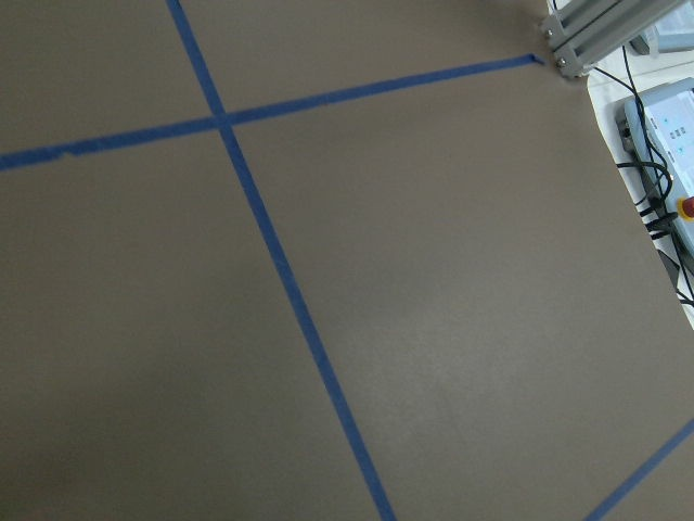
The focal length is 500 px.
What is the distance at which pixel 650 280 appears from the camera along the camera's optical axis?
0.52 m

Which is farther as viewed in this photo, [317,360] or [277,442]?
[317,360]

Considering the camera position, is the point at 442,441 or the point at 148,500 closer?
the point at 148,500

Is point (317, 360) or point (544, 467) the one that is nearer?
point (317, 360)

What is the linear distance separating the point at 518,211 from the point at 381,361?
20.3 centimetres

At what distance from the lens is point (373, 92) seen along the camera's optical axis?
422 millimetres

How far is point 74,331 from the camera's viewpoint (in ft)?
0.94

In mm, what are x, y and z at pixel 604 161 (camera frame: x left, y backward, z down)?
(-272, -533, -104)

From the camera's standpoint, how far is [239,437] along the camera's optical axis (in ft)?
1.02

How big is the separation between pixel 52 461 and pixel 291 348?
5.80 inches

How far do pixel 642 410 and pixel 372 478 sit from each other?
11.32 inches

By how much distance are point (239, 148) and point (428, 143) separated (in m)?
0.17

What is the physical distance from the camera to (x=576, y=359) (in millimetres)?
447

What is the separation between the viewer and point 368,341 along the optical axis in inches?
14.34

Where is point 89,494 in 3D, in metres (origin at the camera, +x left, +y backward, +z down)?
(0.140, -0.271, 0.128)

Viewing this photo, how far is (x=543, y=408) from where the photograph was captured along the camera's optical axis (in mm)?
418

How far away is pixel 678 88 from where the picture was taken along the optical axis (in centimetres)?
78.2

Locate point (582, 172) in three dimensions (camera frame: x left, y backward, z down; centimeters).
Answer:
(-24.0, -51.4, -8.9)

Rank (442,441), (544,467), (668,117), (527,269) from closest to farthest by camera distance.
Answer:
1. (442,441)
2. (544,467)
3. (527,269)
4. (668,117)

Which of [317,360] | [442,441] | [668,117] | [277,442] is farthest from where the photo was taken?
[668,117]

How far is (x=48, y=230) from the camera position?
0.962 feet

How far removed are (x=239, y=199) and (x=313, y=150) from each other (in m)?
0.07

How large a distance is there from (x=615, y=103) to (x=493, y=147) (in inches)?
15.25
